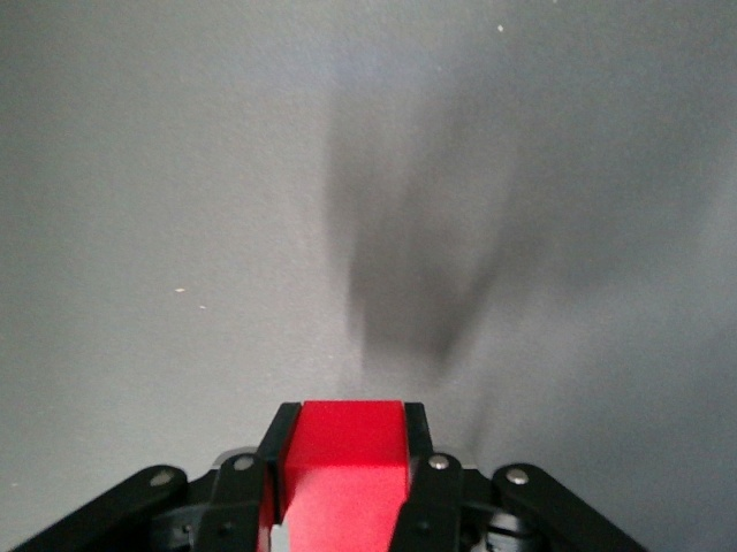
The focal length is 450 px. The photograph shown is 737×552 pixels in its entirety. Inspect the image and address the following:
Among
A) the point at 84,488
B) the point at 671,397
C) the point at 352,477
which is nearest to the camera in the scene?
the point at 352,477

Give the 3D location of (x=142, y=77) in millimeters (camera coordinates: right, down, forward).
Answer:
(-87, -76, 168)

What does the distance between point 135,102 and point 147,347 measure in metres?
0.11

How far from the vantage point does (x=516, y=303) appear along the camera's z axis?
0.578 ft

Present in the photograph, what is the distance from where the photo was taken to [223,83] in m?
0.17

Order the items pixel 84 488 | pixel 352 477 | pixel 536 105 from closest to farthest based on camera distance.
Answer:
pixel 352 477 → pixel 536 105 → pixel 84 488

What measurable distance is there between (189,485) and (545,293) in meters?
0.14

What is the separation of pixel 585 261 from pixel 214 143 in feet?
0.49

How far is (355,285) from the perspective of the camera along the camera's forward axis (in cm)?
18.4

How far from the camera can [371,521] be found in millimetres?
129

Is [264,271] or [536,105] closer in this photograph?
[536,105]

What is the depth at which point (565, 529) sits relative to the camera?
3.56 inches

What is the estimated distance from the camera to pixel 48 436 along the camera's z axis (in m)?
0.24

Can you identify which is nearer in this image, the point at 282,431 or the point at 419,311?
the point at 282,431

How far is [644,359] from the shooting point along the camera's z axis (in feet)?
0.58

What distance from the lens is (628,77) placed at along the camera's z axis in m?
0.14

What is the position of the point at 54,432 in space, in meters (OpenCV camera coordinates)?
(-0.170, 0.084, 0.237)

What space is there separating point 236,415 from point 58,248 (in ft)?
0.36

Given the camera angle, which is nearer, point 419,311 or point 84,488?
point 419,311

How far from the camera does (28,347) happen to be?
22.0cm

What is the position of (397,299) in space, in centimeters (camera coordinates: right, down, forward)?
(1.1, 0.9, 18.3)

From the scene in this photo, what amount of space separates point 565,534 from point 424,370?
0.10 metres

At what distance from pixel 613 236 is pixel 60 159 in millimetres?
222
